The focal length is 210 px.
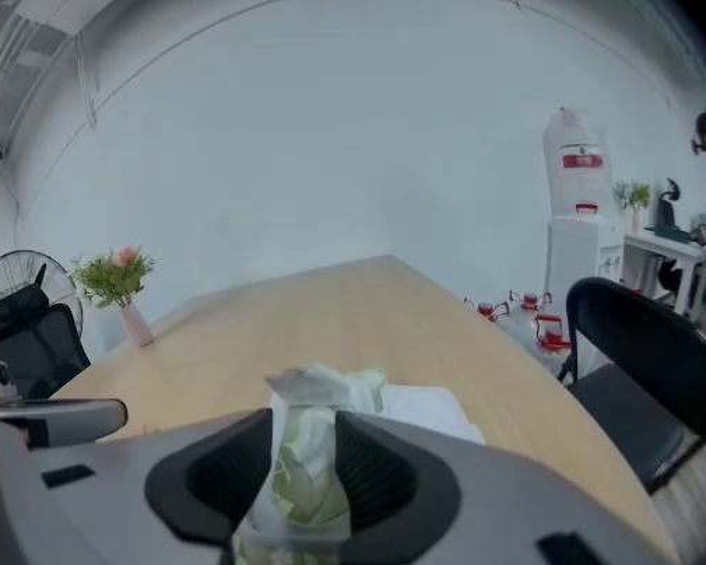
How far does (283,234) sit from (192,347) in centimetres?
58.6

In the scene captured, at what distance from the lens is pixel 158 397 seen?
20.6 cm

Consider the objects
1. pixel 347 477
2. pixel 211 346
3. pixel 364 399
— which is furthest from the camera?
pixel 211 346

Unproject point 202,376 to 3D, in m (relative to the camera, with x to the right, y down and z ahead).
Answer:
(-0.234, 0.147, 0.257)

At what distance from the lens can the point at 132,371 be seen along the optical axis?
0.276m

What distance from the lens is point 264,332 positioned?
38.4cm

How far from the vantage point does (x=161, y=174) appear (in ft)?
2.301

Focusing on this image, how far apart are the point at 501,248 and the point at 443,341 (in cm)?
88.2

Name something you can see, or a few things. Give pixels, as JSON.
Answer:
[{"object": "crumpled wipe", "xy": [315, 392]}, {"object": "pack", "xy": [284, 550]}]

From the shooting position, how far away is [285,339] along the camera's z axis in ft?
1.137

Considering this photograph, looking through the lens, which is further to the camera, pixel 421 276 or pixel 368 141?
pixel 368 141

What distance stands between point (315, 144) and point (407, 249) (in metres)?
0.552

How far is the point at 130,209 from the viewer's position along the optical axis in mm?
715

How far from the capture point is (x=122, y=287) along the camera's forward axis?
0.354 meters

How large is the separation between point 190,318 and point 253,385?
50.3 centimetres

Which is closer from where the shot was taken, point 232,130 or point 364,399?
point 364,399

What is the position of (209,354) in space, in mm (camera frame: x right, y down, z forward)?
(-269, 133, 324)

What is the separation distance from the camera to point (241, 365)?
0.281 m
